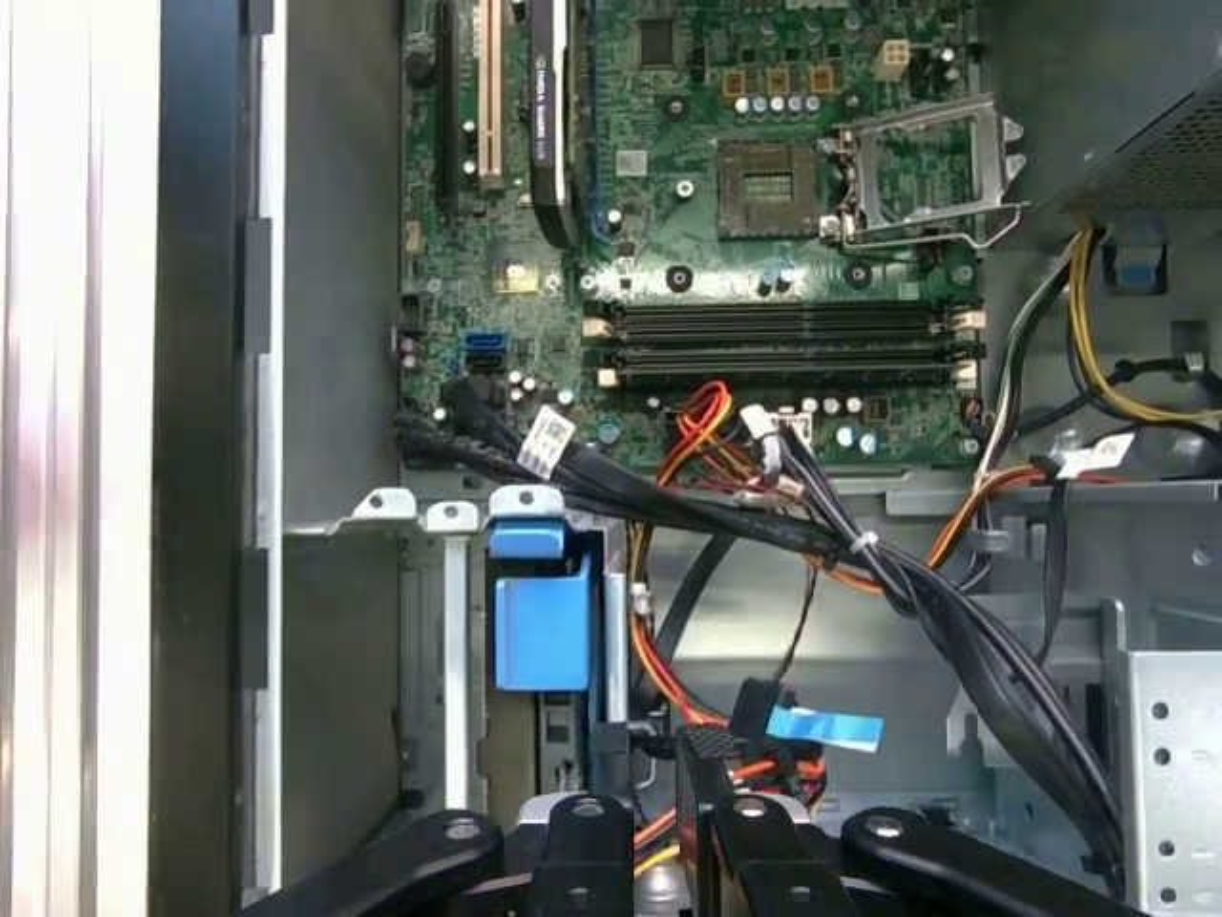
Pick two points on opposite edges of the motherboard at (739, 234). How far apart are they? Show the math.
Real size ≈ 23.7 cm
Edges: (403, 234), (978, 234)
Size in the image = 978 - 403 = 575 px
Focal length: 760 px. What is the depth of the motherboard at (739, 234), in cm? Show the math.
Distance from the camera = focal length × real size / size in the image = 760 × 23.7 / 575 = 31.3 cm
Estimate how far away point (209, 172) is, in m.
0.169
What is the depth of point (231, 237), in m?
0.168
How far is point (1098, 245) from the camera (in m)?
0.321
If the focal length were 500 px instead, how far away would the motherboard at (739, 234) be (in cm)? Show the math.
Distance from the camera = focal length × real size / size in the image = 500 × 23.7 / 575 = 20.6 cm
